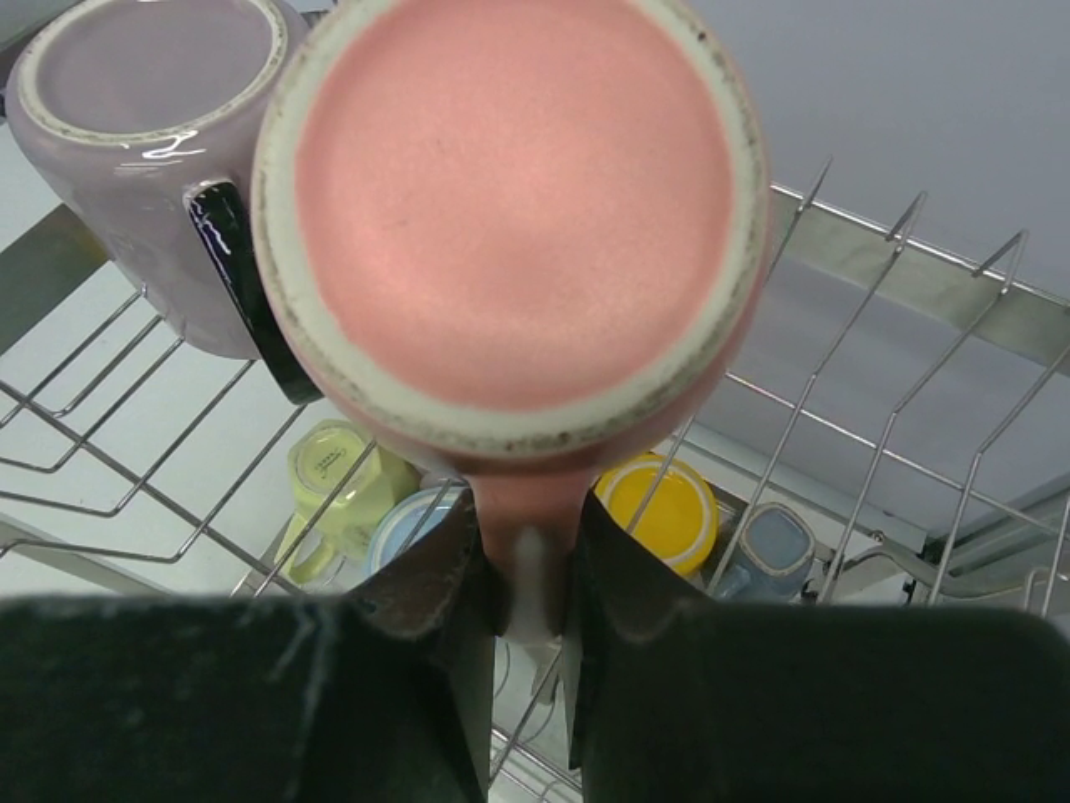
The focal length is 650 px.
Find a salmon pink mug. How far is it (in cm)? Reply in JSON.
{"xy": [510, 196], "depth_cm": 7.9}
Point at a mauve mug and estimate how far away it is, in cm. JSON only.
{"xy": [139, 99], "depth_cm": 16.6}
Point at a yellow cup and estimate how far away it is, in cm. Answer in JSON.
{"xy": [325, 455], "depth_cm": 41.1}
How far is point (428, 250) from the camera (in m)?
0.078
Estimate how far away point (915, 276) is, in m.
0.219
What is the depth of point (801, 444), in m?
0.535
